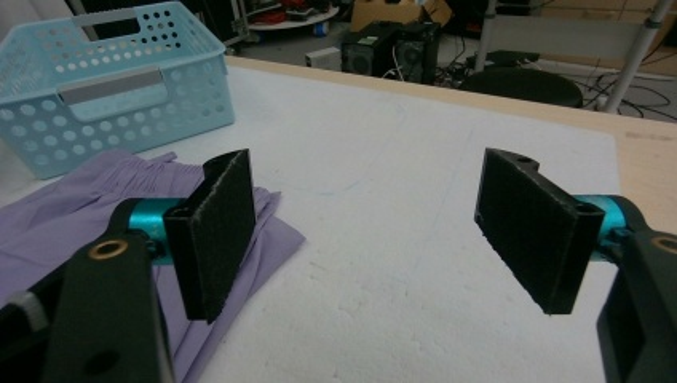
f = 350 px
How far off is the basket at <110, 88> from whoever took this picture? (in centimetres) No need to be exact. Tell me briefly. Answer: Close to 30 centimeters.
Can you tell how far point <593, 326> is from the camera? (in centimetres) No need to be exact. Answer in a sentence. Answer: I'd estimate 19 centimeters.
Which of the shorts at <72, 216> and point <31, 310> is at the greater distance from the camera? Tell me briefly. Answer: Farther: the shorts at <72, 216>
Estimate how far from the lens point <342, 98> is. (in centimetres) No need to be exact. Tell me briefly. Answer: 42 centimeters or so.
From the camera's point of view, which is nearer: point <529, 109> or point <133, 115>? Answer in a sentence. Answer: Point <133, 115> is nearer.
At what distance from the camera does point <63, 102> appear? (in centimetres) No need to be exact. Tell me briefly. Answer: Roughly 29 centimeters from the viewpoint.
How far is point <123, 358> from me, looking through this camera? (in centimetres) No need to be exact. Answer in a sentence. Answer: The depth is 5 centimeters.
